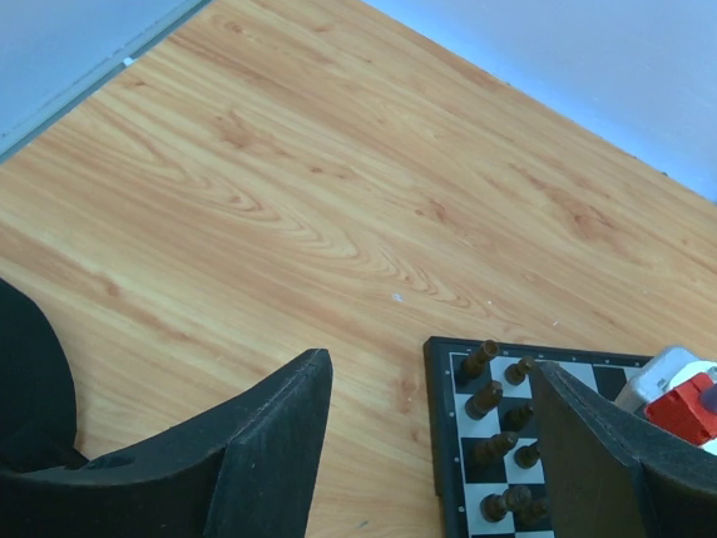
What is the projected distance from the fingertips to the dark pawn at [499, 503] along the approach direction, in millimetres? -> 37
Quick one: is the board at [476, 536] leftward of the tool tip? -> no
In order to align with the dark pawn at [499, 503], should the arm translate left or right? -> right
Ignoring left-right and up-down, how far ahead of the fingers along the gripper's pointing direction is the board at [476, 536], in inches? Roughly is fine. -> 1
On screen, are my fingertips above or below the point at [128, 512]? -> above
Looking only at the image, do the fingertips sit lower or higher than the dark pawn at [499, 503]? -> higher
